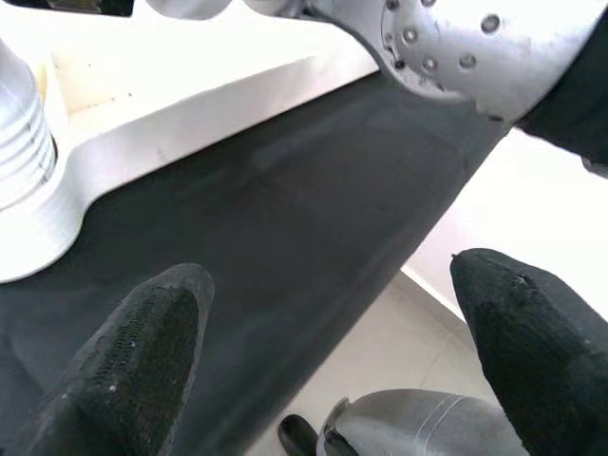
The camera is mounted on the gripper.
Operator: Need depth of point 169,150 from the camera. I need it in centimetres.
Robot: 24.9 centimetres
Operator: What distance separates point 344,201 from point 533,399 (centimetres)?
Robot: 23.0 centimetres
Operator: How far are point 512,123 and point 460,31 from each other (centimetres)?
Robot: 4.2 centimetres
